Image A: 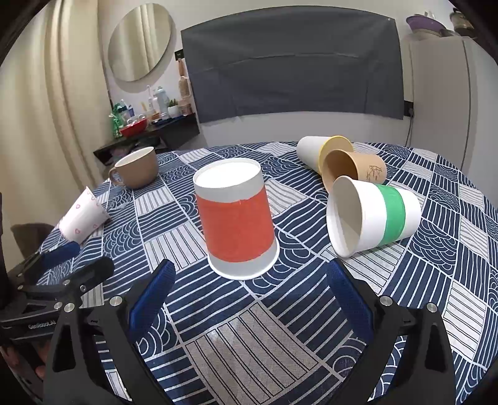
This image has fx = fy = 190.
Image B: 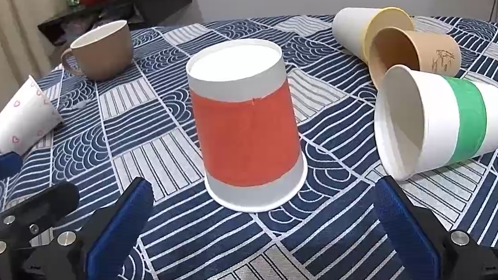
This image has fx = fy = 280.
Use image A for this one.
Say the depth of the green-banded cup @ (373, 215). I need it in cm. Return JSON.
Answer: {"value_cm": 12.8}
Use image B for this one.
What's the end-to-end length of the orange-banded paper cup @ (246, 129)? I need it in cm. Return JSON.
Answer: {"value_cm": 10.9}
